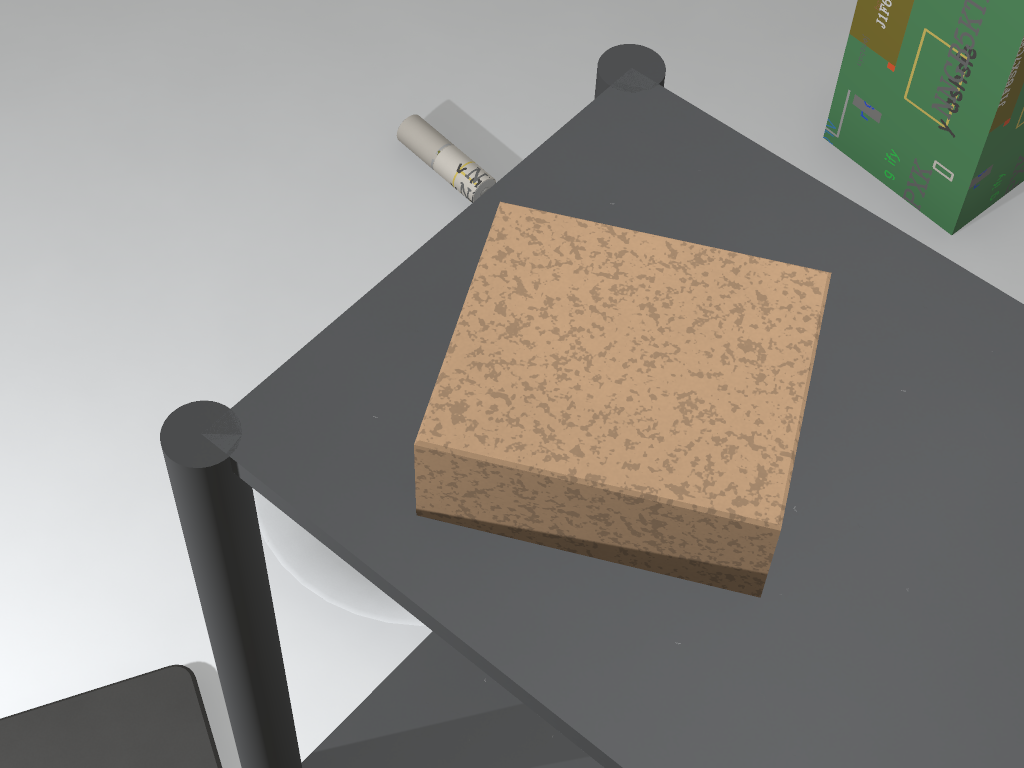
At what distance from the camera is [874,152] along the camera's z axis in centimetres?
97.2

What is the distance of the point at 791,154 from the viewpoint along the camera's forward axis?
39.10 inches

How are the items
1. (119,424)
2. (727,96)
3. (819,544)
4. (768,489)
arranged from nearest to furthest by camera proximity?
1. (768,489)
2. (819,544)
3. (119,424)
4. (727,96)

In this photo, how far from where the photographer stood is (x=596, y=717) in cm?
34.4

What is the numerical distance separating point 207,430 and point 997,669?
0.578 feet

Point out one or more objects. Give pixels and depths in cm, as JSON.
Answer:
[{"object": "battery", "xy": [444, 158], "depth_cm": 96.1}]

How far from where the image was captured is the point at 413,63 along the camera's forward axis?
1.028 metres

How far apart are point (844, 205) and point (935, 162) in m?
0.538

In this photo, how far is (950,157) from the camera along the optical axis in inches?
36.44

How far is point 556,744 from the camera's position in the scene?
0.556m

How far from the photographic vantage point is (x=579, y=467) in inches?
13.55

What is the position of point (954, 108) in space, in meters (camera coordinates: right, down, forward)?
(0.232, -0.145, 0.903)

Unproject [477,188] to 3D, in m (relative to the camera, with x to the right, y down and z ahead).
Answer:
(-0.019, -0.108, 0.950)

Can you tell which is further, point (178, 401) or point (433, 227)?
point (433, 227)

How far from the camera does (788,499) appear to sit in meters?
0.375

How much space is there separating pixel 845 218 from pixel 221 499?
6.53 inches

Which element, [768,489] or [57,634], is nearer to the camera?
[768,489]

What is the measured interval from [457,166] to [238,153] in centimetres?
12.9
